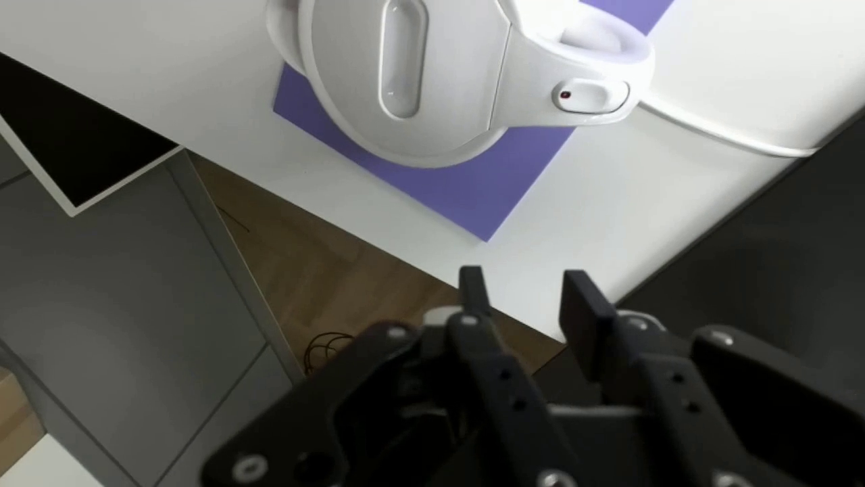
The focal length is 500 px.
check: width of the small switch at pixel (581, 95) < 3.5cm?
Yes.
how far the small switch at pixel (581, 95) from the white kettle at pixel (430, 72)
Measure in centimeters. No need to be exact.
7
